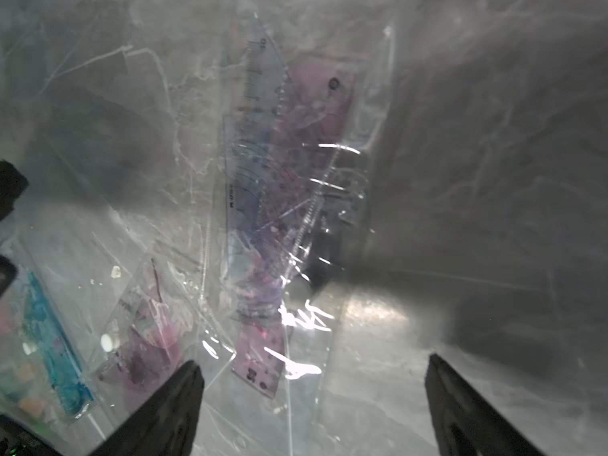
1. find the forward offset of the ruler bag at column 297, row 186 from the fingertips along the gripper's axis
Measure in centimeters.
Estimated 5.3 centimeters.
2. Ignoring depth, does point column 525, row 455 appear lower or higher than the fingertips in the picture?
In the picture, point column 525, row 455 appears lower than the fingertips.
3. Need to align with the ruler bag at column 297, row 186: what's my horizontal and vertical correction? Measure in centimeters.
0.5 centimeters to the left and 4.6 centimeters up to line up with the ruler bag at column 297, row 186.
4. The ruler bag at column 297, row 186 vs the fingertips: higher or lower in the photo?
In the photo, the ruler bag at column 297, row 186 appears higher than the fingertips.
